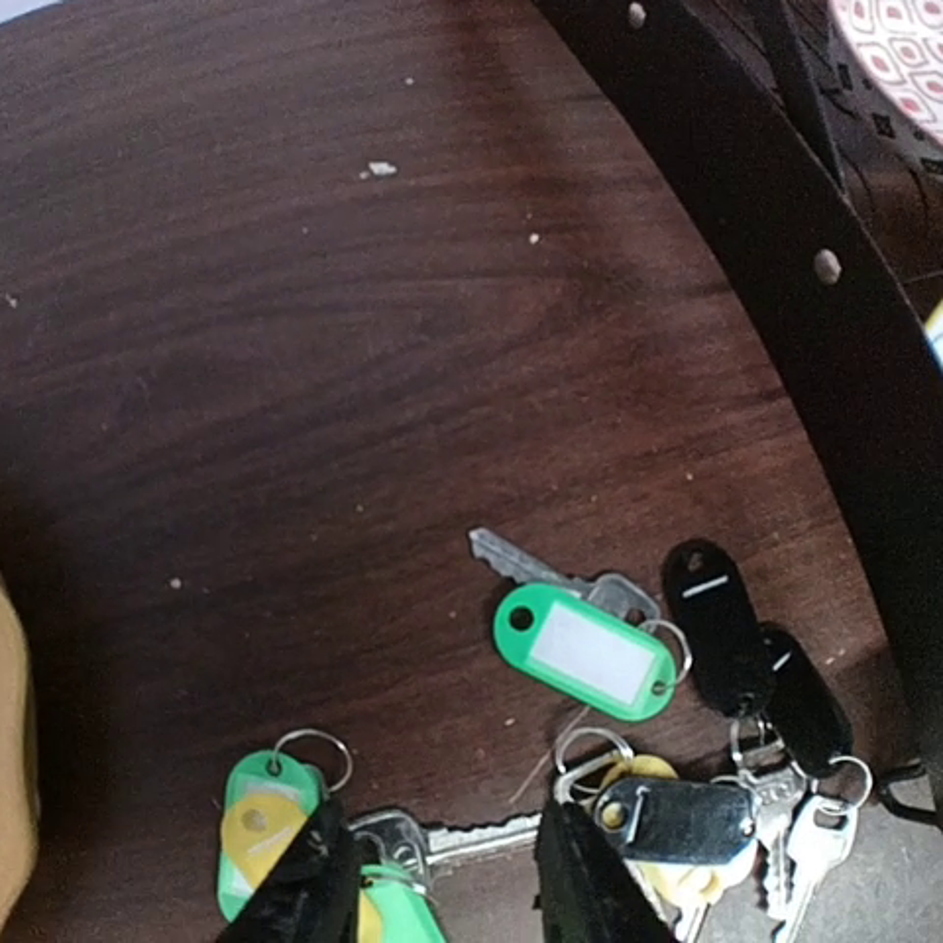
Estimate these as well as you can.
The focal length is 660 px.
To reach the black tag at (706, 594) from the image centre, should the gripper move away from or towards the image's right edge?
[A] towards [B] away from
[A]
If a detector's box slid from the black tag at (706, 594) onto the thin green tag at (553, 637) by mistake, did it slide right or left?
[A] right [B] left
[B]
